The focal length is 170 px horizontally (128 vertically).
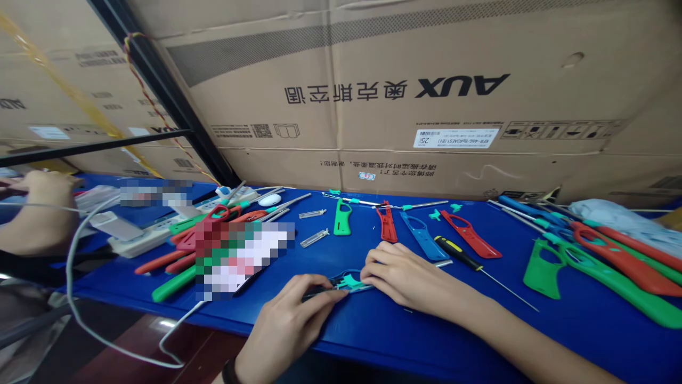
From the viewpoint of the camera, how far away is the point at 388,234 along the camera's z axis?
1.136 ft

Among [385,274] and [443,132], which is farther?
[443,132]

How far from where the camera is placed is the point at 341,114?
359mm

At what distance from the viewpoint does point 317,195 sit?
0.496 meters

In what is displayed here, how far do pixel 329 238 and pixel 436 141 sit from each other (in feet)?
1.134

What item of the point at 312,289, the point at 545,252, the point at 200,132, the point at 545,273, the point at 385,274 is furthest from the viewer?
the point at 200,132

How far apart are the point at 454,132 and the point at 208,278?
21.83 inches

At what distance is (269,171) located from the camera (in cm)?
52.4

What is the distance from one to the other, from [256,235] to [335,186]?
267mm

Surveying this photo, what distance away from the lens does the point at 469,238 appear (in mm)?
337

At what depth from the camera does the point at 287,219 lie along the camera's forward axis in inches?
15.83

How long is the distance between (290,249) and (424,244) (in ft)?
0.855

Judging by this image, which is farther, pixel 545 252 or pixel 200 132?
pixel 200 132

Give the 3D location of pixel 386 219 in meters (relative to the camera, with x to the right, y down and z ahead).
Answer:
(0.090, 0.082, 0.384)

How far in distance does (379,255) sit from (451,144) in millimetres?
326

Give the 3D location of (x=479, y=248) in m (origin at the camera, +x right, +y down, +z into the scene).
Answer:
(0.242, 0.136, 0.313)

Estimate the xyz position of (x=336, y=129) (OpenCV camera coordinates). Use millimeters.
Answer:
(-22, -186, 385)

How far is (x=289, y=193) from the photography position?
52.7cm

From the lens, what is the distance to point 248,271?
0.992ft

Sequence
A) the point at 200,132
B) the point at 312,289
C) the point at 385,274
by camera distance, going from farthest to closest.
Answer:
the point at 200,132
the point at 312,289
the point at 385,274

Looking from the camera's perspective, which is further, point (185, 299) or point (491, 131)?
point (491, 131)

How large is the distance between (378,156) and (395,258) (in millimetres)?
299

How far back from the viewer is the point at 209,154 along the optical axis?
0.485 m
